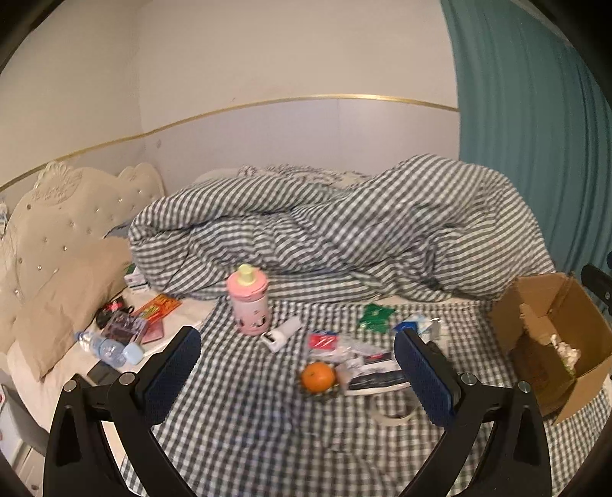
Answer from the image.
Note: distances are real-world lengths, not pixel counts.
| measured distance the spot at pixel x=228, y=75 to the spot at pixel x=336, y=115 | 26.8in |
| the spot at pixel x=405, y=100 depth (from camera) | 37.8in |
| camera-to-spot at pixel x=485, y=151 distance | 40.0in |
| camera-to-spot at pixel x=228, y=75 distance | 40.2in |
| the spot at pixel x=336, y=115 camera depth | 42.8in |
